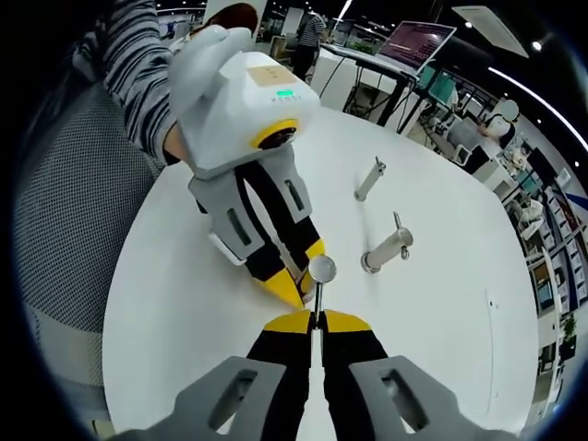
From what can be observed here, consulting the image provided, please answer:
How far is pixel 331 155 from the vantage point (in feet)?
1.018

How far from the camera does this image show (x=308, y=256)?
15.5 cm

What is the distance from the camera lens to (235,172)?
126 millimetres

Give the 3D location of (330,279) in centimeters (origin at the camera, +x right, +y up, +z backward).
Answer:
(2.4, -3.9, -12.4)

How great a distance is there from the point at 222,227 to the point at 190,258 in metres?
0.080

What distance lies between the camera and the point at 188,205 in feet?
0.661

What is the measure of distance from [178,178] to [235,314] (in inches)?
7.15

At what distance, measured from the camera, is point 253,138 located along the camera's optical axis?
8.4 centimetres

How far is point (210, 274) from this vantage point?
16.5cm

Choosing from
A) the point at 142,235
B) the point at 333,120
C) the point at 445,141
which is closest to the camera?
the point at 142,235

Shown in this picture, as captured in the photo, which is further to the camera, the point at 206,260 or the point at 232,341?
the point at 206,260

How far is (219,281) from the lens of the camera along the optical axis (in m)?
0.164

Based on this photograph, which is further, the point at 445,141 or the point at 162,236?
the point at 445,141

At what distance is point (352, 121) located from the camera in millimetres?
421

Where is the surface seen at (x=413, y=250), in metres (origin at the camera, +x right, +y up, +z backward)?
(0.164, -0.041, -0.232)

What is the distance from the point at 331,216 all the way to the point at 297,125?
0.512 feet

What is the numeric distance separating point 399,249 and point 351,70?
1.879 m
